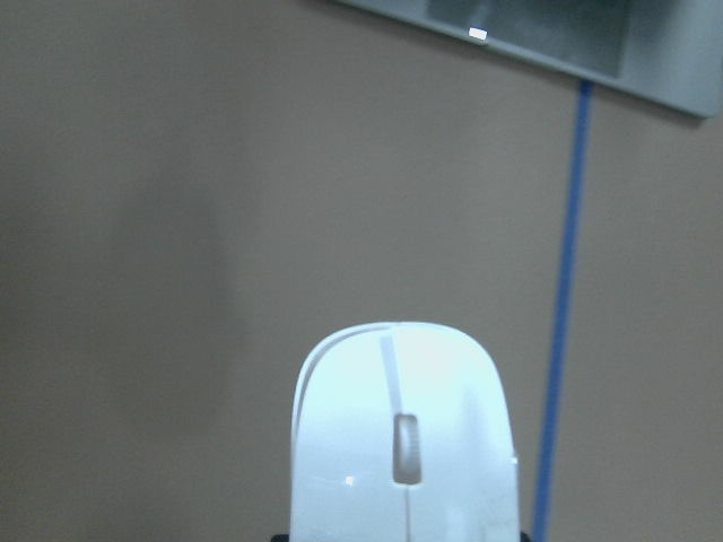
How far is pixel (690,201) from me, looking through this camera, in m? 0.361 m
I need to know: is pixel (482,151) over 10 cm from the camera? yes
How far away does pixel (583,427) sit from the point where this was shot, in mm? 333 mm
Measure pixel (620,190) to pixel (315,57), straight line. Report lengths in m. 0.215 m
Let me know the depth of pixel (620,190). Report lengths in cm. 34.8 cm
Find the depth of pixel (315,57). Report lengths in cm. 30.3 cm
